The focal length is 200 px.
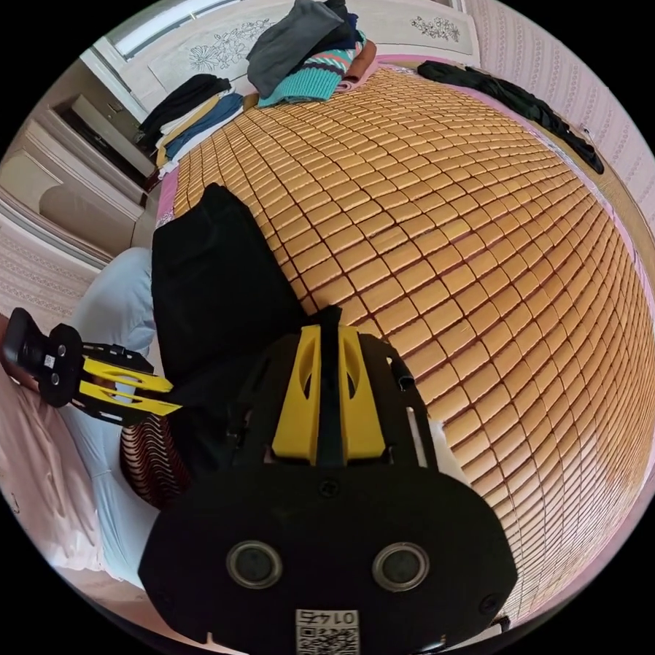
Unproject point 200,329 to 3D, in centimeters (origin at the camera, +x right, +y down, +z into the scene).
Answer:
(-15.2, 0.2, 21.8)

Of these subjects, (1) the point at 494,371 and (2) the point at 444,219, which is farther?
(2) the point at 444,219

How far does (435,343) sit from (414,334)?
0.02m

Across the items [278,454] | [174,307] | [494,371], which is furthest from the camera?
[174,307]

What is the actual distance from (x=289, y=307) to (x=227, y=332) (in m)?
0.08

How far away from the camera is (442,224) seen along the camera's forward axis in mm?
198

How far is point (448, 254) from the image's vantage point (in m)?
0.19

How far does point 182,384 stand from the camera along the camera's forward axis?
0.660ft

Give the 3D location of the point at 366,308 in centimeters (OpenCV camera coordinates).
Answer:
(3.7, -1.8, 19.4)

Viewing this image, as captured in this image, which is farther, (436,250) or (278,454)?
(436,250)

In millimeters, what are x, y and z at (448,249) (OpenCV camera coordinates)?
(132, -86, 191)

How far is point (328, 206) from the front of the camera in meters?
0.23

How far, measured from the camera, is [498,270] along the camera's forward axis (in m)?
0.18

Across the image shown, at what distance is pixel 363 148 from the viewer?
24.8cm

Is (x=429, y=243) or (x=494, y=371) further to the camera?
(x=429, y=243)

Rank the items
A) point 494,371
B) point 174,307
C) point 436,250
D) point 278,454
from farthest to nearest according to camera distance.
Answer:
point 174,307 > point 436,250 > point 494,371 > point 278,454

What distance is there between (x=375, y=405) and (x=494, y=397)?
0.17 meters

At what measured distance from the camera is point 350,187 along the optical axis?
0.759 ft

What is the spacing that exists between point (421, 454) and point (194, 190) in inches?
20.71

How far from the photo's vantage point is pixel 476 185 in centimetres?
20.0

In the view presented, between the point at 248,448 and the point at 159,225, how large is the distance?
20.01 inches

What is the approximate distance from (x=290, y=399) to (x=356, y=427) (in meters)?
0.03

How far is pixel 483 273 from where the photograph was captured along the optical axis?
18.0 centimetres
